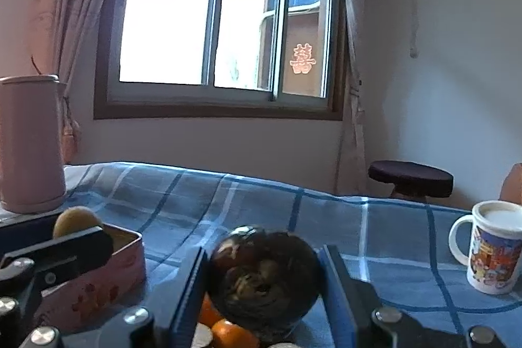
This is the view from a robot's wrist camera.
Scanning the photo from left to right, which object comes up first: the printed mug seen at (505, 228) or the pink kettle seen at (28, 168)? The pink kettle
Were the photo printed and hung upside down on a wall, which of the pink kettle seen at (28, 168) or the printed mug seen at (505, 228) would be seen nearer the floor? The pink kettle
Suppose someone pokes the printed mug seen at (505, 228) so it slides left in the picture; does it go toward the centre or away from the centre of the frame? Toward the centre
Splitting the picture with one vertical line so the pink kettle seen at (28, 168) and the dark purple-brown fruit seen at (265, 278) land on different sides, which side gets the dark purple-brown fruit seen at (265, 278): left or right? Right
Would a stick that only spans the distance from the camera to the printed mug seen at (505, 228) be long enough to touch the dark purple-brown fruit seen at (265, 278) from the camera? Yes
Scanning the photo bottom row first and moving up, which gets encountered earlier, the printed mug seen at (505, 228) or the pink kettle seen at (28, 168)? The printed mug
